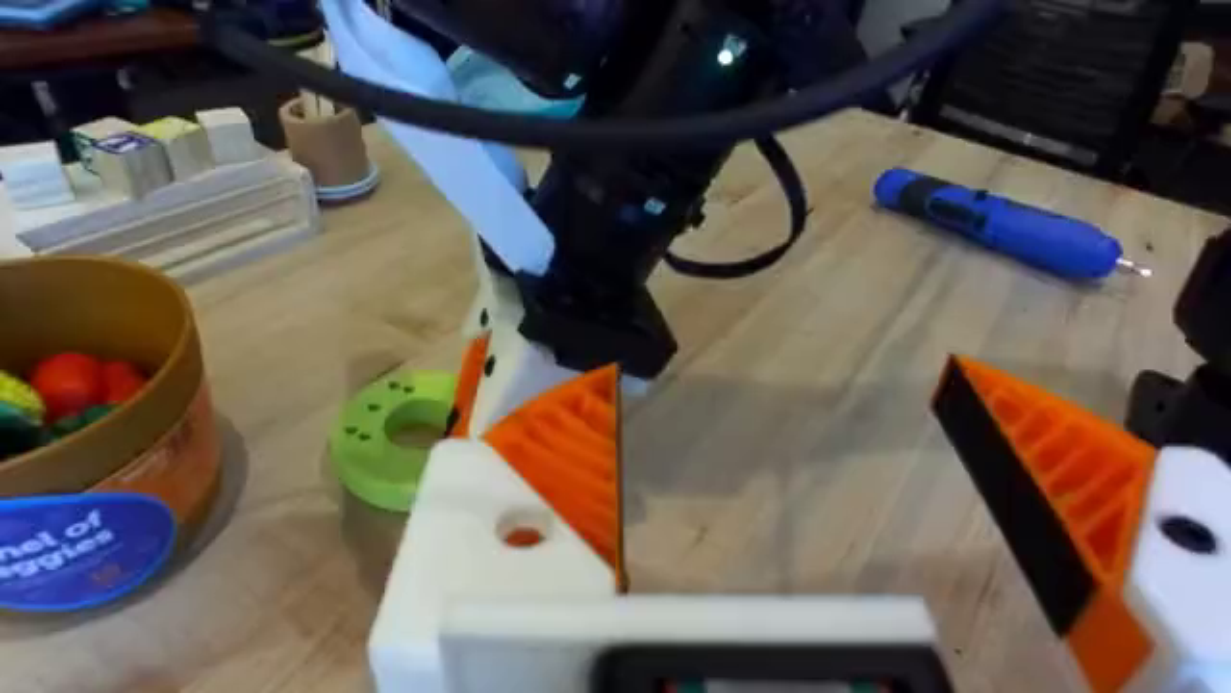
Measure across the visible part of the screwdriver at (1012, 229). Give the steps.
Actual span ≈ 4.3 cm
Endpoints: (1005, 253), (1021, 204)
Span in the image = √((1021 - 1005)² + (253 - 204)²) = 52 px
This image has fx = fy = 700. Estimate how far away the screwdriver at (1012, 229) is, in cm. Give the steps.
Distance = focal length · actual span / span in the image = 700 · 4.3 / 52 = 57.9 cm
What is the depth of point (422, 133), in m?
0.211
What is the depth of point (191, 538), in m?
0.317
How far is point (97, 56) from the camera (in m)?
1.186
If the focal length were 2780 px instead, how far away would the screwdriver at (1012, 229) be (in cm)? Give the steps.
Distance = focal length · actual span / span in the image = 2780 · 4.3 / 52 = 229.9 cm
